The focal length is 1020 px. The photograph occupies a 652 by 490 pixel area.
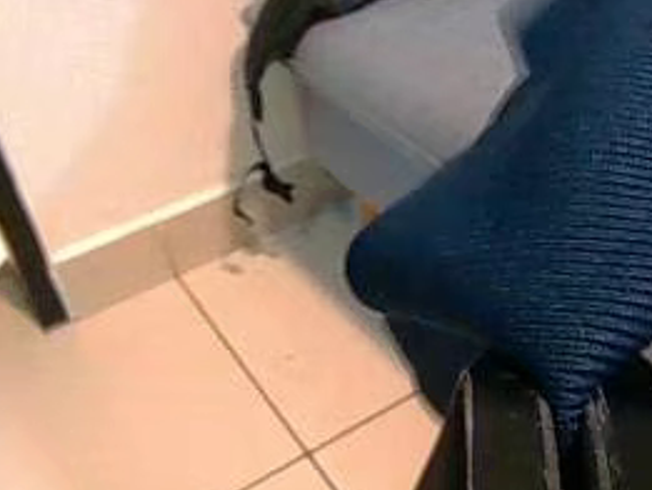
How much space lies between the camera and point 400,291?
11.2 cm

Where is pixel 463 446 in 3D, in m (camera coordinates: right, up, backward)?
(0.011, -0.016, -0.079)

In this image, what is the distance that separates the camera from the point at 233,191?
128.9cm

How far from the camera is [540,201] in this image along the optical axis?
0.100 meters

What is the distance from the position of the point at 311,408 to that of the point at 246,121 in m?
0.360

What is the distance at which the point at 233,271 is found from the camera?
4.224 ft

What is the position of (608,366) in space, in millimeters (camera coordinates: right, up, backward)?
(24, -10, -83)

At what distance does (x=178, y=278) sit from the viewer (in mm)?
1300

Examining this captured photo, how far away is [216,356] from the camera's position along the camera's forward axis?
3.860 ft

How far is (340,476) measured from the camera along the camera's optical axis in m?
1.034

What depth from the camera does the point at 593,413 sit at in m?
0.080

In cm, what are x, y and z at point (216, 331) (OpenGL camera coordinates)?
(-12.3, -9.9, -120.7)

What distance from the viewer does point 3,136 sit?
1.141 metres
